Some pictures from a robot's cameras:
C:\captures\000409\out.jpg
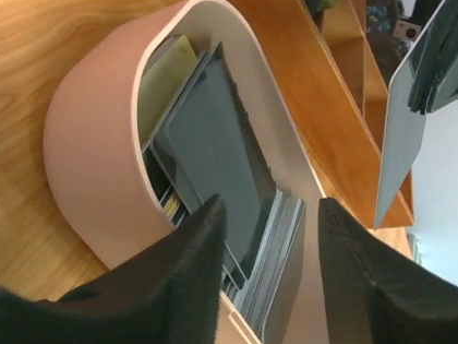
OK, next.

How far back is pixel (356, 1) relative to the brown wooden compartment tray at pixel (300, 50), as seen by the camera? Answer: roughly 111 millimeters
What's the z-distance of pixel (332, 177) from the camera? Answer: roughly 391 millimeters
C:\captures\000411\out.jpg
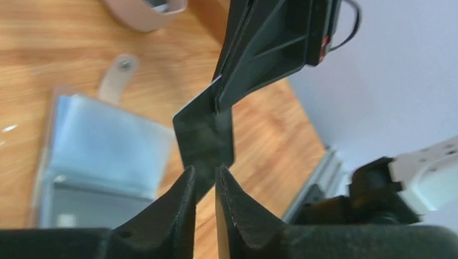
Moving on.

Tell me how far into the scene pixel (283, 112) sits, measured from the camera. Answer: roughly 616 millimeters
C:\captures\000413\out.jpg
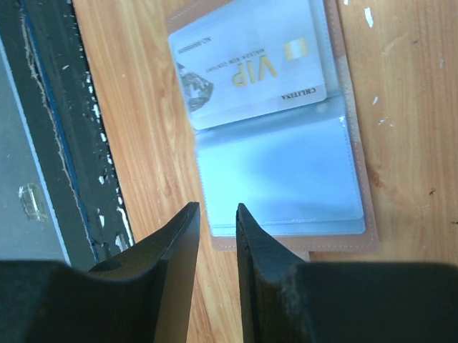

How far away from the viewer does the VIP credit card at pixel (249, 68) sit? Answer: roughly 167 millimeters
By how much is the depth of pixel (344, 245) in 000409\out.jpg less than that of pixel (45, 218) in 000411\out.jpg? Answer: 95 millimeters
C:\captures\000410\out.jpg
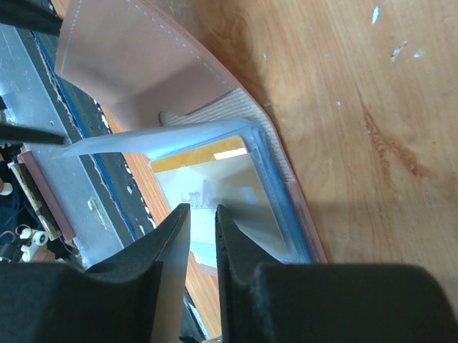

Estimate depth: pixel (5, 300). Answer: roughly 30 millimeters
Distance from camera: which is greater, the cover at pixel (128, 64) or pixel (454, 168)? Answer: the cover at pixel (128, 64)
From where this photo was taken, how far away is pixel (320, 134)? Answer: roughly 104 millimeters
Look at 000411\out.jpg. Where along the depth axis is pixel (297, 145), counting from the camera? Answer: roughly 607 millimeters
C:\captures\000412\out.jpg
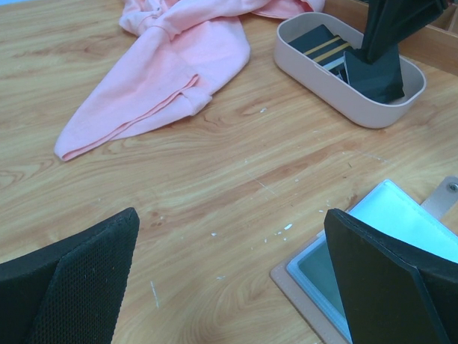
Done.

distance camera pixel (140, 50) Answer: roughly 386 millimeters
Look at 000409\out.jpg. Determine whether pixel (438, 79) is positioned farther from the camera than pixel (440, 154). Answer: no
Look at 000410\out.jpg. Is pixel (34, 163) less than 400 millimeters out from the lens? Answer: no
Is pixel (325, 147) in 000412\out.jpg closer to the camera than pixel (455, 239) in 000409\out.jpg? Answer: yes
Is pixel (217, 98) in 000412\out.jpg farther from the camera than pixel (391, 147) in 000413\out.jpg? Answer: yes
